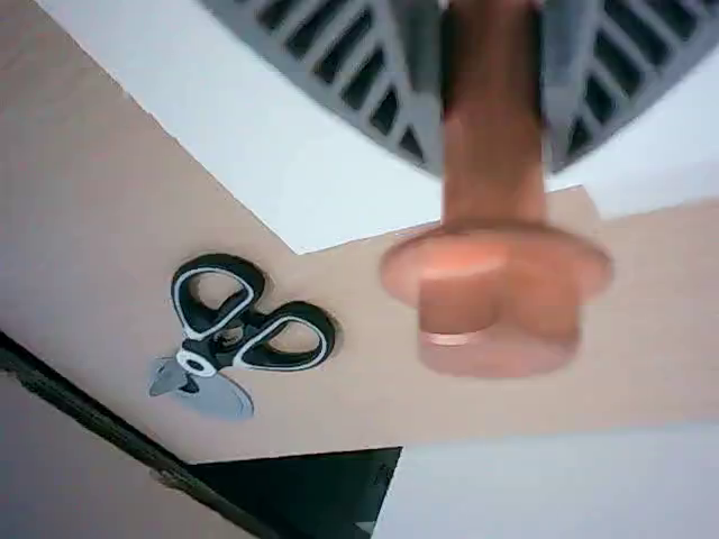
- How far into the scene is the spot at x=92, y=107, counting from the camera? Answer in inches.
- 10.0 in.
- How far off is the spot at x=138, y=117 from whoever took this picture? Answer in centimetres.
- 25.2 cm.
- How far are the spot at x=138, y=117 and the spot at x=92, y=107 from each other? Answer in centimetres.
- 2.4 cm.
